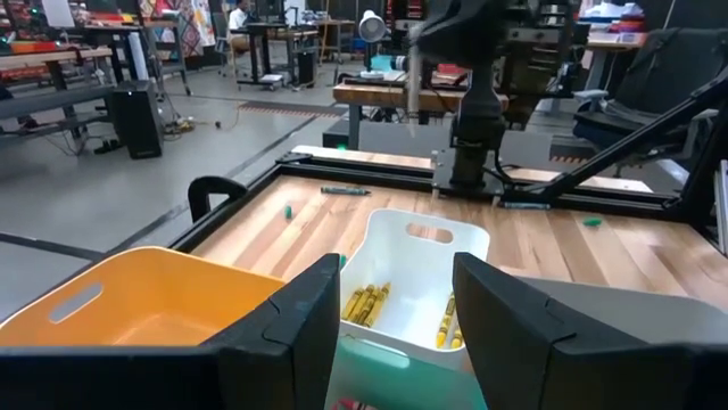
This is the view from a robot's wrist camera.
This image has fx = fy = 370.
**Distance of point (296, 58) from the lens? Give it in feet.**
18.0 feet.

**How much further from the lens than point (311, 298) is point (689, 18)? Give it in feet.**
9.3 feet.

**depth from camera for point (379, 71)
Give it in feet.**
6.4 feet.

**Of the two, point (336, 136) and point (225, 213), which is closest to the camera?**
Point (225, 213).

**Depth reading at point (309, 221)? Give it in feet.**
1.9 feet.

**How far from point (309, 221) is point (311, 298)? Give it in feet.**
1.7 feet.

